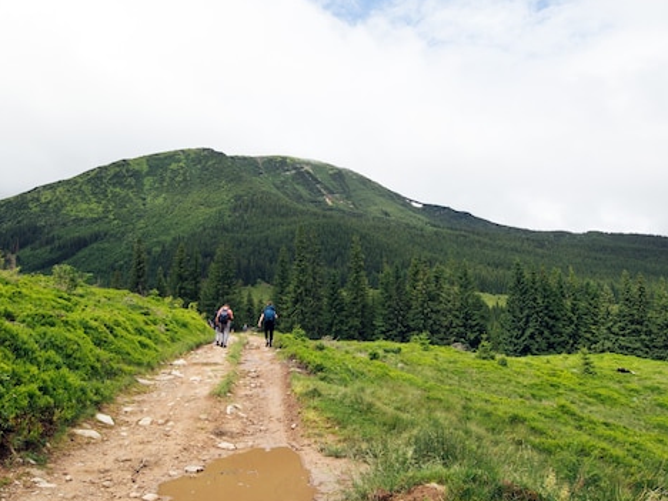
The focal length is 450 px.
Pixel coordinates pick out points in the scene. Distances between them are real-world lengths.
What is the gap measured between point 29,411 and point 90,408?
2.11 m

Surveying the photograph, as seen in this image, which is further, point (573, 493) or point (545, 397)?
point (545, 397)

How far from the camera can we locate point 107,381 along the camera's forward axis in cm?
1301

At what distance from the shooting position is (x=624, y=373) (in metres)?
42.8

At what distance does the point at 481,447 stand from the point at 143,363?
11719 millimetres

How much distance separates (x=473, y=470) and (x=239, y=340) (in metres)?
25.2

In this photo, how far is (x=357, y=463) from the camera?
9672 millimetres

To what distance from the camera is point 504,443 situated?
46.6 feet

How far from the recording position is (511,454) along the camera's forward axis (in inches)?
459

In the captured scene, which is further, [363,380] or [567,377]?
[567,377]

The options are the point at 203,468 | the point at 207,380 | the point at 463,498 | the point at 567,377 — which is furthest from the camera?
the point at 567,377

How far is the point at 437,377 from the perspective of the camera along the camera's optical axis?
29.4 metres

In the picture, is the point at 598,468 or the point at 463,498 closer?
the point at 463,498

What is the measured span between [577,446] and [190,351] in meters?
17.1

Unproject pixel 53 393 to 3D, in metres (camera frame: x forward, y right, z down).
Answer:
(10.18, -6.52, 3.31)

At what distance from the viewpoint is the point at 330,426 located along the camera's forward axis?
471 inches

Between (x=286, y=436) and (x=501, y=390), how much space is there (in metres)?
22.0

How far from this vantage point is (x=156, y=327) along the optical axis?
72.5 ft

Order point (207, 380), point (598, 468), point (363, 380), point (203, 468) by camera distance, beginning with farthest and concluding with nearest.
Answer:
point (363, 380) → point (207, 380) → point (598, 468) → point (203, 468)

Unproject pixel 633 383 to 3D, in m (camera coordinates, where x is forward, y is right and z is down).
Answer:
(38.54, 23.97, 10.70)

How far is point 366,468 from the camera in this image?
9.27 meters

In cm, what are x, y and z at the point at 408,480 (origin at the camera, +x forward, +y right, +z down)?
(776, 122, 383)

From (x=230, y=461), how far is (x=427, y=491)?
13.8 feet
